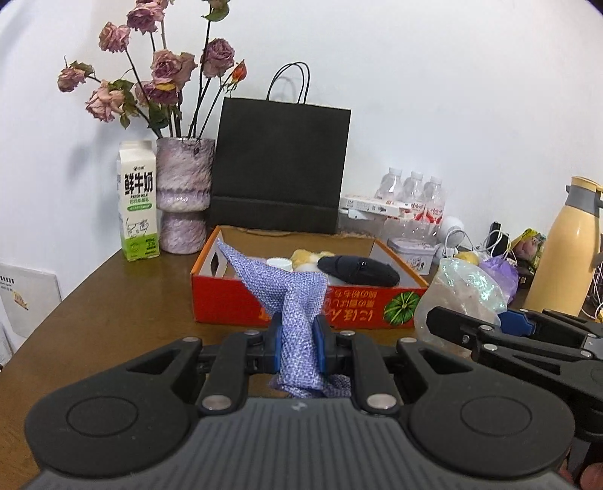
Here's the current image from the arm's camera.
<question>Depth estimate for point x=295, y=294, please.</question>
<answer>15.0 cm.</answer>
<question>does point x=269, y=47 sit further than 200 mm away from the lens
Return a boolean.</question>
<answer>True</answer>
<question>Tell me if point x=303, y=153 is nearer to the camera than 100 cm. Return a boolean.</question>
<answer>True</answer>
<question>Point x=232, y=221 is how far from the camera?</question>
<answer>54.2 cm.</answer>
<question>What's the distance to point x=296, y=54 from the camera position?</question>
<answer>53.6 cm.</answer>
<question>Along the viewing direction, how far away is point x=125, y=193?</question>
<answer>43.9 cm.</answer>
